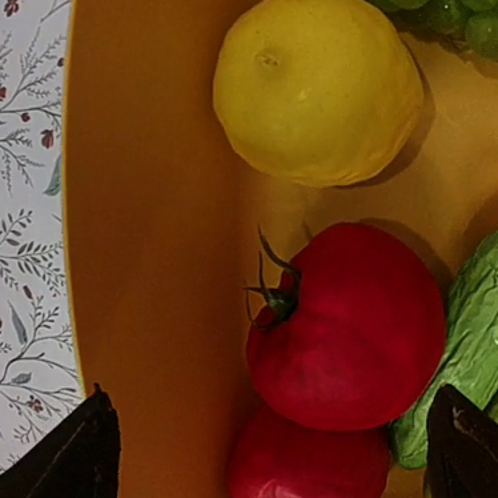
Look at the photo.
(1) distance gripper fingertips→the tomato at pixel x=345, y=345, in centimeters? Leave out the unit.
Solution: 5
